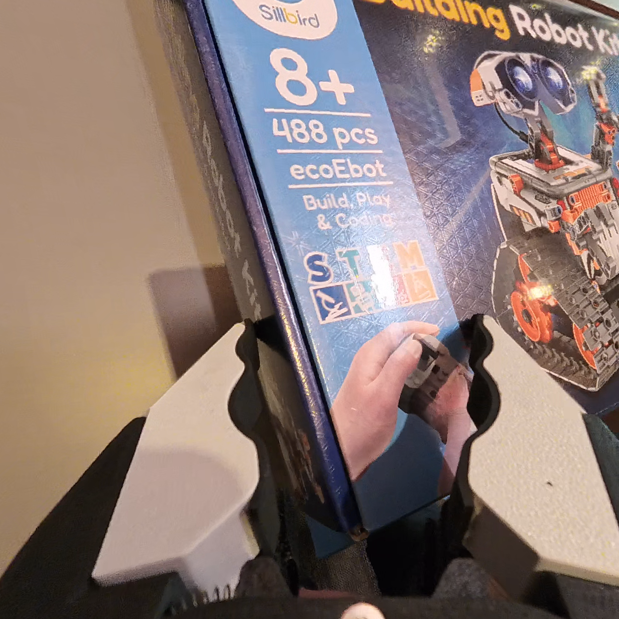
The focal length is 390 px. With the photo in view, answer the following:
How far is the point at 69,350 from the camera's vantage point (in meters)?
0.381

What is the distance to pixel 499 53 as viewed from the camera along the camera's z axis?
0.191 m

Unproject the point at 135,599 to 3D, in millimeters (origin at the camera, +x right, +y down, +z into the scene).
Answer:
(-24, 42, 55)

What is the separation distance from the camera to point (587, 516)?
56mm

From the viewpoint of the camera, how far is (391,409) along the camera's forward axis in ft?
0.403

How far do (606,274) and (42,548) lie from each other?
230mm

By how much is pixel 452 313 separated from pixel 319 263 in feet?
0.176

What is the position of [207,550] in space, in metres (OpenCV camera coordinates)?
(-0.016, 0.039, 0.062)

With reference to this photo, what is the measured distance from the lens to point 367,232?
0.459ft

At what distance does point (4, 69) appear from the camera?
0.441 metres

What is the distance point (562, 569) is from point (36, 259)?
0.448m

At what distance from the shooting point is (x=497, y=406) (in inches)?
3.26

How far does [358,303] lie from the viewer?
13.0 centimetres

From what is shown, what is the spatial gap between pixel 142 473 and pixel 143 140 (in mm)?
458

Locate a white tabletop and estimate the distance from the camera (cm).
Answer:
[26,196], 41.2 cm

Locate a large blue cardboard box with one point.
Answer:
(479, 136)
